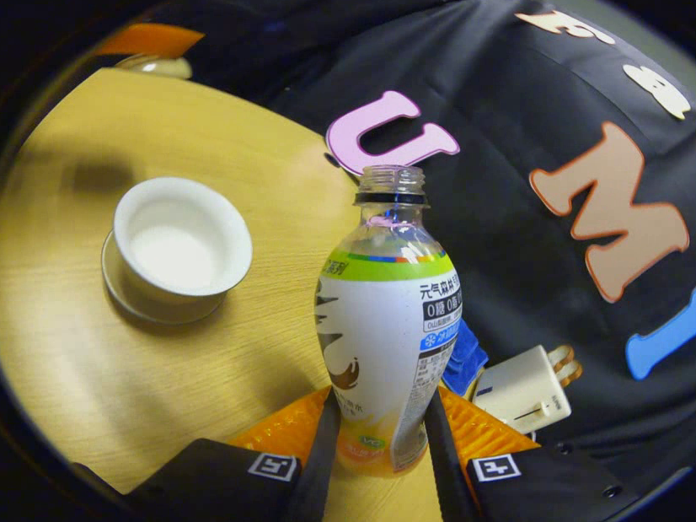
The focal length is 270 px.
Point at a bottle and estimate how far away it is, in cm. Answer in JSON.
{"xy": [387, 299], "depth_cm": 8.4}
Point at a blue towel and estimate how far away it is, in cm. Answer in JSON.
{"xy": [469, 358], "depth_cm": 47.6}
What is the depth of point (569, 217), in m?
0.496
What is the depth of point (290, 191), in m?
0.363
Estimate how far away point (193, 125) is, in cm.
28.6
